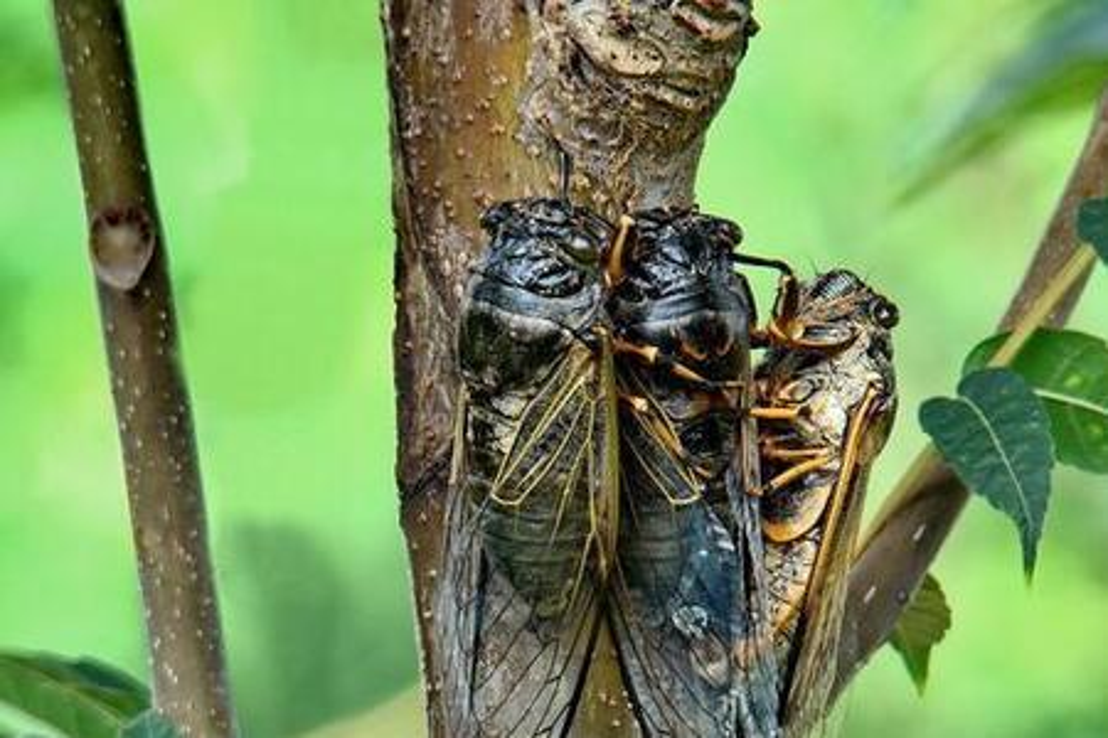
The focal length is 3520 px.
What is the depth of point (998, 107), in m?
0.543
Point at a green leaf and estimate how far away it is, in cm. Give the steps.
Pixel: (998, 446)
Opposite edges: (966, 377), (1032, 569)
Apparent span = √((1032 − 966)² + (569 − 377)²) = 203 px
True span ≈ 2.7 cm
Depth = focal length × true span ÷ apparent span = 3520 × 2.7 ÷ 203 = 46.8 cm
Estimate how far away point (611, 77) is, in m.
0.425
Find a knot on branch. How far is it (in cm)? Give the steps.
Pixel: (121, 247)
Opposite edges: (119, 289), (124, 207)
Apparent span = √((124 − 119)² + (289 − 207)²) = 82 px
True span ≈ 1.0 cm
Depth = focal length × true span ÷ apparent span = 3520 × 1.0 ÷ 82 = 42.9 cm
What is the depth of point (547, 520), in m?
0.445
